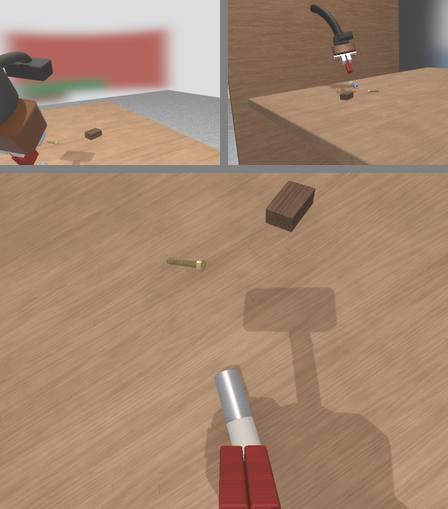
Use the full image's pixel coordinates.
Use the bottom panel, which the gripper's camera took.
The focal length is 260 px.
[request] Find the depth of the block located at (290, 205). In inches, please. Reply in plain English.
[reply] The block located at (290, 205) sits 9.2 in from the camera.
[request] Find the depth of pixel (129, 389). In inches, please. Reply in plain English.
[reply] Pixel (129, 389) sits 8.2 in from the camera.
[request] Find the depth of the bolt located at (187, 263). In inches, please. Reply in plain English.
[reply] The bolt located at (187, 263) sits 9.4 in from the camera.
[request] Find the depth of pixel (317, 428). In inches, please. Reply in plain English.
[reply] Pixel (317, 428) sits 6.9 in from the camera.
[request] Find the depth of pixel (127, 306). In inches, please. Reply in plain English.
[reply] Pixel (127, 306) sits 9.5 in from the camera.
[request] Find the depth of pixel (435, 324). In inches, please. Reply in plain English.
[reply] Pixel (435, 324) sits 7.5 in from the camera.
